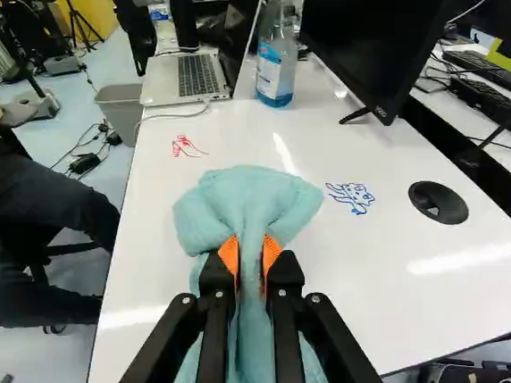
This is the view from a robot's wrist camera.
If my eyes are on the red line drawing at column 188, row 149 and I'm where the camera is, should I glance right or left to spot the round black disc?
Right

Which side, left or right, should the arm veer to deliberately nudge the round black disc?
Right

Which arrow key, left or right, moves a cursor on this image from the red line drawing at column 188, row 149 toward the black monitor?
Right

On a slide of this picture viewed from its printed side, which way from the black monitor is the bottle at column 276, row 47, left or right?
Left

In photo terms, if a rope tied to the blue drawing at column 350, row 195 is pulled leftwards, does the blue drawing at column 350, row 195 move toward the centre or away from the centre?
Toward the centre

